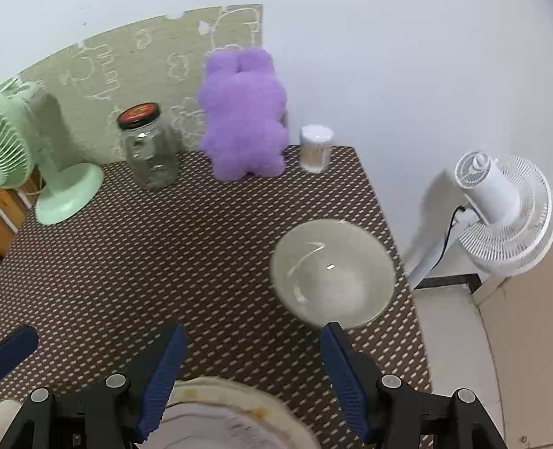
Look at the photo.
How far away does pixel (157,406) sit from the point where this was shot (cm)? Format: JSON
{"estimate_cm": 7}
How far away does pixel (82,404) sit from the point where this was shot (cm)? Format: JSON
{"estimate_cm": 5}
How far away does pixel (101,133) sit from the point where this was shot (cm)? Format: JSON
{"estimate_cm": 46}
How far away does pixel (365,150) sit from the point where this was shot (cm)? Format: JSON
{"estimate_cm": 56}
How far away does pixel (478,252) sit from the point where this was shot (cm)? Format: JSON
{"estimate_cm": 48}
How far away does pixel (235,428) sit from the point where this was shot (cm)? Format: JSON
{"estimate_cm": 18}
